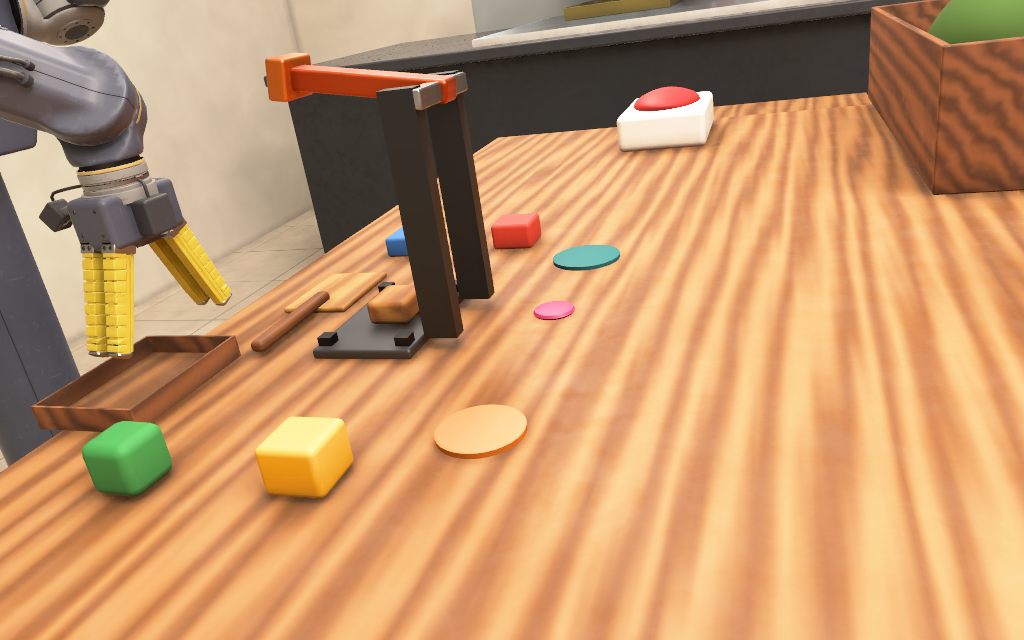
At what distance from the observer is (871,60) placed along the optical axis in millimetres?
1758

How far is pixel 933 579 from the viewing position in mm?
449

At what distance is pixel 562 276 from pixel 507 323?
149mm

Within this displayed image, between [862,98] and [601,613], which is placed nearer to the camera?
[601,613]

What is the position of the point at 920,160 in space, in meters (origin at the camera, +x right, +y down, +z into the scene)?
(0.618, -0.241, 1.184)

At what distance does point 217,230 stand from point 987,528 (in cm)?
453.8

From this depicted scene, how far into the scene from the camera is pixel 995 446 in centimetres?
55.4

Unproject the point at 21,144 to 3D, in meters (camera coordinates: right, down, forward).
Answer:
(-0.737, -0.264, 1.176)

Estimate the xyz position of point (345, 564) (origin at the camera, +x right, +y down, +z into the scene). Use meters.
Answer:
(-0.114, 0.167, 0.534)

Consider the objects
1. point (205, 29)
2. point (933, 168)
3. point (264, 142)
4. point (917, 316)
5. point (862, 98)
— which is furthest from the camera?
point (264, 142)

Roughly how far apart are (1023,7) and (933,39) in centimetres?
42.7

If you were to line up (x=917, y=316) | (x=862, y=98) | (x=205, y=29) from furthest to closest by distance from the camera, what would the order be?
(x=205, y=29)
(x=862, y=98)
(x=917, y=316)

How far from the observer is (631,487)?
0.569m

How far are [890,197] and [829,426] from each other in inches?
25.22

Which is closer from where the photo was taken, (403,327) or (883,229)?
(403,327)

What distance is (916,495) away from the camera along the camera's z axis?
51.8 centimetres

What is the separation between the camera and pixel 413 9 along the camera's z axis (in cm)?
495.3

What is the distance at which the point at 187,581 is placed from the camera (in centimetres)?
54.1

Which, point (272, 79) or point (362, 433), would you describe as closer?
point (362, 433)

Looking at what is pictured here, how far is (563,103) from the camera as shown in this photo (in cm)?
326.9

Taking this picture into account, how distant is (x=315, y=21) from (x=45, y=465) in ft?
16.393

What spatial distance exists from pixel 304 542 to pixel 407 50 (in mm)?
3657

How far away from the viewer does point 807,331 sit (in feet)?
2.498
